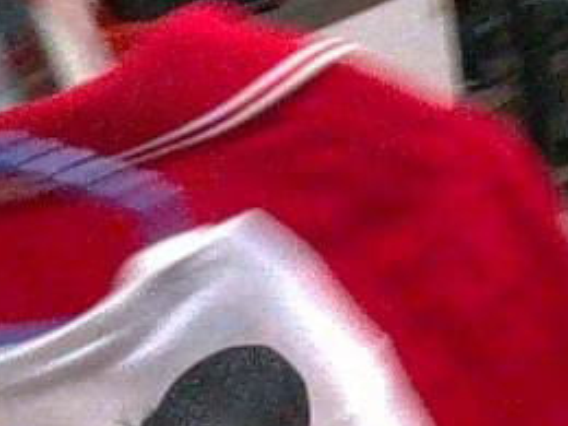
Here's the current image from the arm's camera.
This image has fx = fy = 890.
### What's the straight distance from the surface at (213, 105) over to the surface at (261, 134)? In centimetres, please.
1.8

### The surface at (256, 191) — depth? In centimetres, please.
30.7

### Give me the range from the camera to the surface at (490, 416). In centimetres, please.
33.9

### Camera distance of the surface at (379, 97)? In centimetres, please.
30.6

